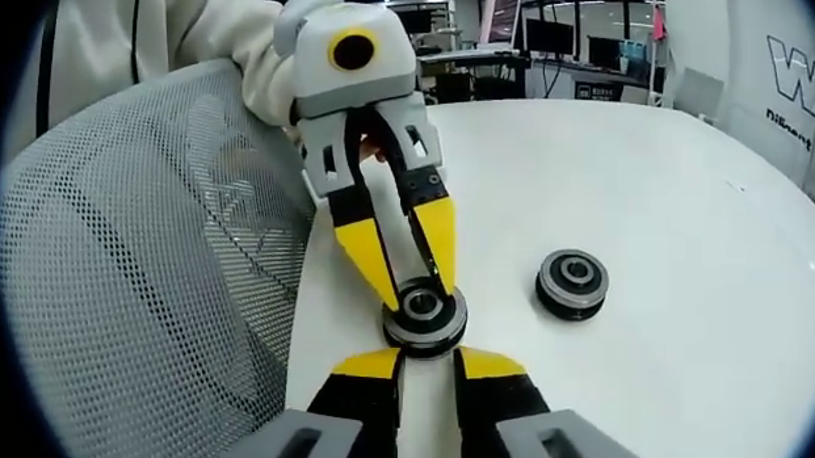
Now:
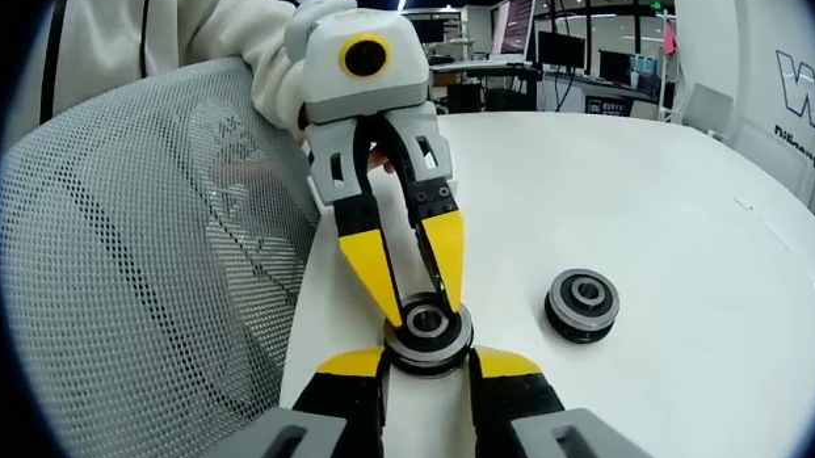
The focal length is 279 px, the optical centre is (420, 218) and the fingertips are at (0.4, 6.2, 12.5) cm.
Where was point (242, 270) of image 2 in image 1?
[241, 268]
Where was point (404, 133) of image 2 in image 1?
[394, 123]
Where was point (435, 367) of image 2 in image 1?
[431, 348]
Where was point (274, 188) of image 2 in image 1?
[269, 184]
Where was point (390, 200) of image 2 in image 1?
[383, 192]
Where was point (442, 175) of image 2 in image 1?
[432, 163]
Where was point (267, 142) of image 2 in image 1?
[259, 140]
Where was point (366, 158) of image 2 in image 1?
[358, 149]
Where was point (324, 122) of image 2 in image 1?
[315, 116]
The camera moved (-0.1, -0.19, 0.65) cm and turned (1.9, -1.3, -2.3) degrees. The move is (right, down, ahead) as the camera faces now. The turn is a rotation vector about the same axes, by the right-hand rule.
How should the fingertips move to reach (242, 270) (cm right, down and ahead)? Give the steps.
Match in image 1: (241, 268)
Lens distortion: too large to triangulate
Estimated depth ≈ 15.6 cm
Right of the camera ≈ -11.9 cm
Down from the camera ≈ 3.5 cm
Offset = (right, down, depth) - fingertips = (-11.9, 3.5, 15.6) - (0.4, 6.2, 12.5) = (-12.3, -2.7, 3.1) cm
Between the fingers? no
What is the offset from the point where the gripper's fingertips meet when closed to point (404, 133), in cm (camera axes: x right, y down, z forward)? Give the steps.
Match in image 1: (394, 123)
Lens distortion: small
With the camera's turn undone = (394, 123) rotated by (-1.9, 1.3, 2.3) degrees = (404, 133)
Disparity in x = 404 - 404 = 0 px, too small to triangulate
Estimated depth ≈ 16.1 cm
Right of the camera ≈ -0.9 cm
Down from the camera ≈ -5.1 cm
Offset = (right, down, depth) - fingertips = (-0.9, -5.1, 16.1) - (0.4, 6.2, 12.5) = (-1.3, -11.3, 3.6) cm
Between the fingers? no
